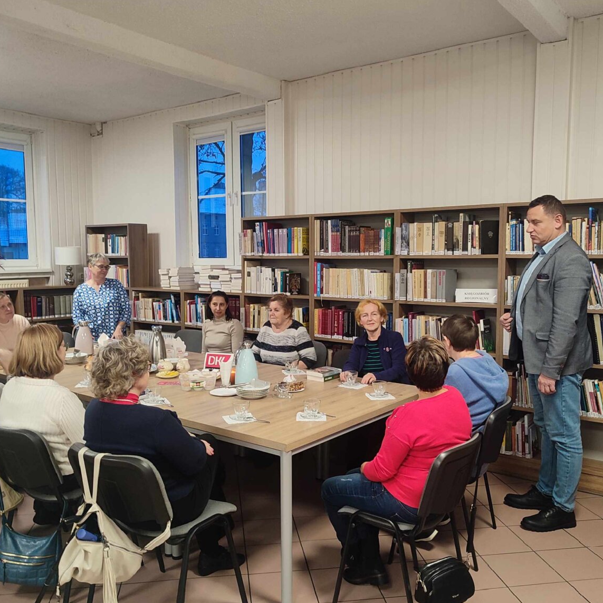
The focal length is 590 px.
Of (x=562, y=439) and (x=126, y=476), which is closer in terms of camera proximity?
(x=126, y=476)

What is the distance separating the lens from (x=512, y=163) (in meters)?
4.37

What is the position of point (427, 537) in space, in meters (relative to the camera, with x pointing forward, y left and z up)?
(3.08, -0.65, -1.23)

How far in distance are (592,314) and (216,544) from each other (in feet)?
9.00

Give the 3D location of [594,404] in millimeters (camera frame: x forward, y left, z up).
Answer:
(3826, -1896, -670)

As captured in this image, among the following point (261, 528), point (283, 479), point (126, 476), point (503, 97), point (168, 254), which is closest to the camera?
point (126, 476)

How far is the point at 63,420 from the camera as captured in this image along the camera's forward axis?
2652 mm

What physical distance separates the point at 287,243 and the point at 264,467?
2023 millimetres

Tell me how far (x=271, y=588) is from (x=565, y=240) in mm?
2374

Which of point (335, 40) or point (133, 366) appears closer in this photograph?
point (133, 366)

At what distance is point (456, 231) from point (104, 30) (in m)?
2.86

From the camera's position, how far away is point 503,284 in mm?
4115

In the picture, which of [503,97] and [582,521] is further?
[503,97]

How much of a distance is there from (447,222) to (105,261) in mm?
2931

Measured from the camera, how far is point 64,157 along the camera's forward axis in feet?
22.9

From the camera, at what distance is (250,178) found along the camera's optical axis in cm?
622

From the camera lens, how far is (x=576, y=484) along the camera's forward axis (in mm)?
3350

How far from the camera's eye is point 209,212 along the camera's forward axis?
6.60 meters

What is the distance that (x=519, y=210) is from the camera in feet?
13.7

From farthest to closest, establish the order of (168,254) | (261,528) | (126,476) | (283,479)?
1. (168,254)
2. (261,528)
3. (283,479)
4. (126,476)

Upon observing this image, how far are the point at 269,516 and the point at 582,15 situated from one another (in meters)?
3.79

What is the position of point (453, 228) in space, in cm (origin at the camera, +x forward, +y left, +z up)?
(433, -111, 54)

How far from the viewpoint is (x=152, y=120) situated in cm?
668
